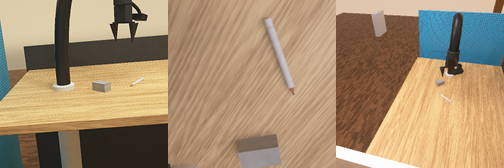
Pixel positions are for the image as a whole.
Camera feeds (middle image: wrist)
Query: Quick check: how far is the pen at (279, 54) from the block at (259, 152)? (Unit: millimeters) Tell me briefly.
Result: Around 155 mm.
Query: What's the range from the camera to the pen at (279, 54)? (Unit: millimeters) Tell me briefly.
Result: 235 mm from the camera.
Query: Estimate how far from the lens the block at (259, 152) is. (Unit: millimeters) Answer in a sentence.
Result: The camera is 266 mm from the block at (259, 152).
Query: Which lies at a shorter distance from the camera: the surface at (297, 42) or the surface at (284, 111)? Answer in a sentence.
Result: It's the surface at (297, 42).
